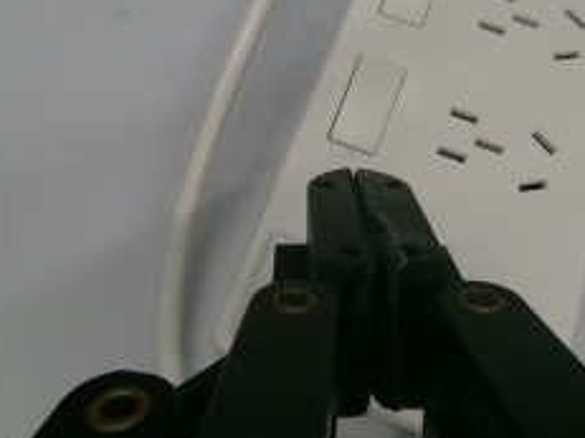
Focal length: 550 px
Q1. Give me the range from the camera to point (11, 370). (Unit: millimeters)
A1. 155 millimeters

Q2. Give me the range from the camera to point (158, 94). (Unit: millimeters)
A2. 180 millimeters

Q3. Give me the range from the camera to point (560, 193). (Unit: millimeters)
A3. 144 millimeters

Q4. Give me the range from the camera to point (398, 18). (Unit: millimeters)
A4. 160 millimeters

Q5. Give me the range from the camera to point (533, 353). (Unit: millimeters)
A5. 64 millimeters

